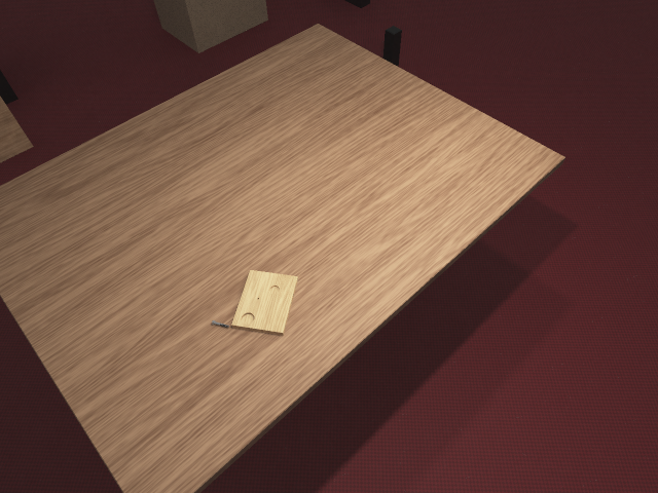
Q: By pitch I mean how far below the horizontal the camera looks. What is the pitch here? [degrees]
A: 53
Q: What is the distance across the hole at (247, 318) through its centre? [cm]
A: 3
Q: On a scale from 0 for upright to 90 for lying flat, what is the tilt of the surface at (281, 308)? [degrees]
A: 90
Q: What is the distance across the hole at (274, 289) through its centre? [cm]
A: 2
